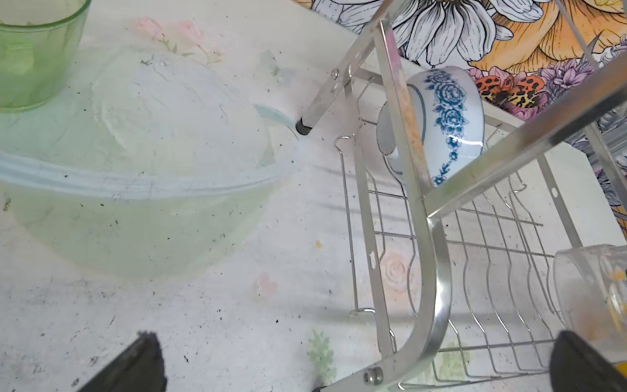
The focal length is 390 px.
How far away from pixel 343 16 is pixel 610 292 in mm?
451

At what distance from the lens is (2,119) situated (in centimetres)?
28.5

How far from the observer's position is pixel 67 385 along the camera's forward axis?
0.25 metres

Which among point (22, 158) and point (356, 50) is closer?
point (22, 158)

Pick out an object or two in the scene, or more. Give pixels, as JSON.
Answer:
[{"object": "clear tumbler", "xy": [591, 293]}]

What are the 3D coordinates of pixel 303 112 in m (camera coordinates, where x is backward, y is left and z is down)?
(-0.422, 0.010, -0.087)

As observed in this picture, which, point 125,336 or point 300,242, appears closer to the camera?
point 125,336

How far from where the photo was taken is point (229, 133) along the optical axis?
14.41 inches

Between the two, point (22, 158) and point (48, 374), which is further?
point (22, 158)

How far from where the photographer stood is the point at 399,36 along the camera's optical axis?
57.8 cm

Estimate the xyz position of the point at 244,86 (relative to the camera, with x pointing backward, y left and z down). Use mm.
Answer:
(-398, 68, -106)

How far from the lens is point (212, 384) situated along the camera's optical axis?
283 millimetres

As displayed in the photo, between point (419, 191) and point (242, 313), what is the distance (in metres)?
0.16

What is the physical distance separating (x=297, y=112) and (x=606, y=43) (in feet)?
1.79

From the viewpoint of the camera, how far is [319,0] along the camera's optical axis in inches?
20.86

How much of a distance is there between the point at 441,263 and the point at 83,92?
0.29m

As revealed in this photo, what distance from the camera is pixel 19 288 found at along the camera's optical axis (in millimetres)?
256

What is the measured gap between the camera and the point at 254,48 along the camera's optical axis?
0.43 m
